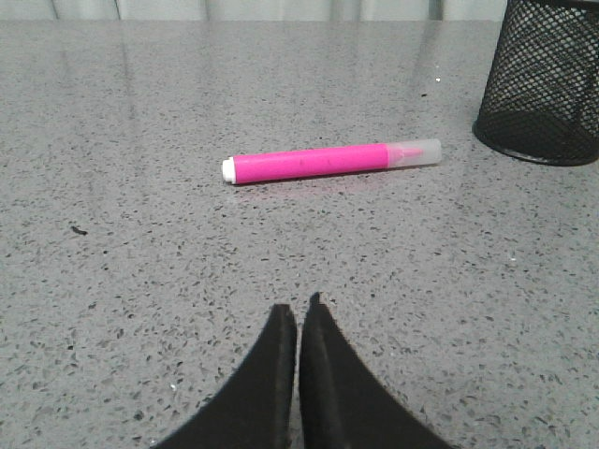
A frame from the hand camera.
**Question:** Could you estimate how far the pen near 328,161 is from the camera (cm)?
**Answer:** Approximately 26.5 cm

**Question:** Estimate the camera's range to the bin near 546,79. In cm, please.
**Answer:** Approximately 26.2 cm

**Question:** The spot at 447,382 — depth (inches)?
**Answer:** Approximately 6.3 in

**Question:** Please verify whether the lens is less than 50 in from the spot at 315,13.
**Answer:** Yes

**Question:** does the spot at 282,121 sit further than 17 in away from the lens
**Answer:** No

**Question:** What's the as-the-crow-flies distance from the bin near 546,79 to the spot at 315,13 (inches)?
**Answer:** Approximately 15.5 in

